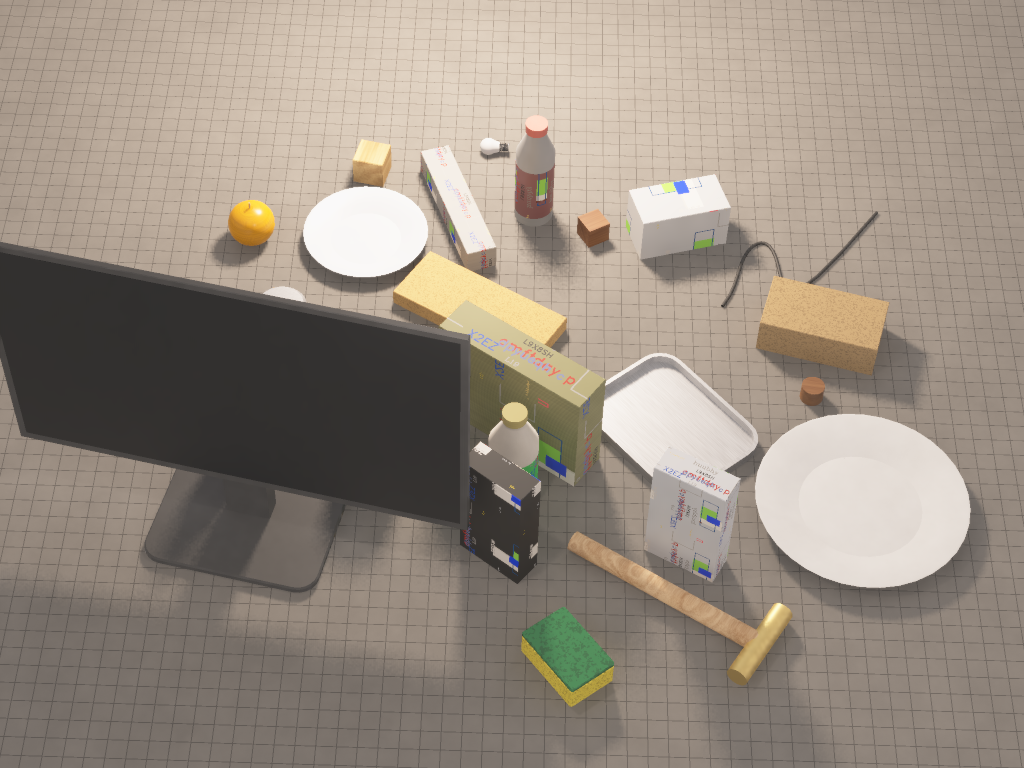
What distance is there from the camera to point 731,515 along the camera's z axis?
2.432 m

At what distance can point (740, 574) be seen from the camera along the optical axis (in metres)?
2.507

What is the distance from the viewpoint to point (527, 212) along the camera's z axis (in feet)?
9.346

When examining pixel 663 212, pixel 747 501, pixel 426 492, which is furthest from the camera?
pixel 663 212

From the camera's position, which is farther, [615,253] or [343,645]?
[615,253]

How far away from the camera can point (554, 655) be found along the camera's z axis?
2383 mm

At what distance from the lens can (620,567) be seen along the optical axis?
2.482 m

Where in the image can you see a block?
(372, 163)

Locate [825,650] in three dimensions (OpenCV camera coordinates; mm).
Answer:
(370, 315, 2441)

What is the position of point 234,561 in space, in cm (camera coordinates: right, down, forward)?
(-33.5, 21.4, 249.3)

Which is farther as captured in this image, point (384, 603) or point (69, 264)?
point (384, 603)

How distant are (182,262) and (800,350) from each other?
0.842m

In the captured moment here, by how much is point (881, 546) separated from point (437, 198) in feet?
2.616

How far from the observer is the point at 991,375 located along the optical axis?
2714mm

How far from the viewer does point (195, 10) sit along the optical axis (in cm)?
314.0

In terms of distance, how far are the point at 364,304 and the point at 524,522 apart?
50.2 centimetres

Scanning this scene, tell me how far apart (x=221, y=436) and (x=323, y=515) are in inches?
7.75

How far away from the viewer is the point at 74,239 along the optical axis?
2835 millimetres
